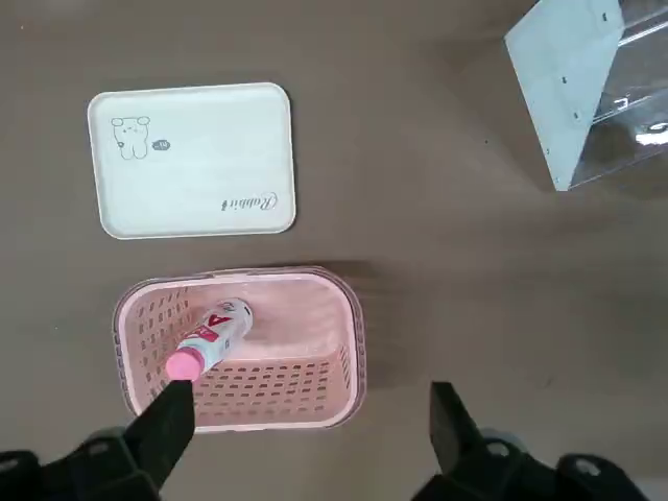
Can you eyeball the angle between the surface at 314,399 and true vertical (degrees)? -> 5
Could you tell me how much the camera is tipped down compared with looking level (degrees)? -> 82
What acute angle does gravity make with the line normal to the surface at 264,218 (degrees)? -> 1
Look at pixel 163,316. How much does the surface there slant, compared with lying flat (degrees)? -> 85
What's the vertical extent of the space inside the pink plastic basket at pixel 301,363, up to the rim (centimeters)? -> 17.0
